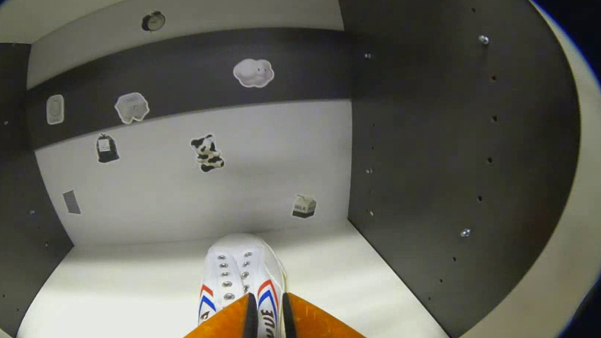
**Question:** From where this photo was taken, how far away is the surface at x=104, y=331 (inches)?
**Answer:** 4.9 inches.

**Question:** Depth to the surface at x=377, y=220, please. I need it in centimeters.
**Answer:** 28.1 centimeters.

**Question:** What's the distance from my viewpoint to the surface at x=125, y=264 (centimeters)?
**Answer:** 24.4 centimeters.

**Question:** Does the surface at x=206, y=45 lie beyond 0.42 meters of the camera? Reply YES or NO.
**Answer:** NO.

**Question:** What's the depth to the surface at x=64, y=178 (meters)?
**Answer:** 0.223 meters.

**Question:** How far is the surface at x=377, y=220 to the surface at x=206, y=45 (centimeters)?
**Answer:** 32.5 centimeters.

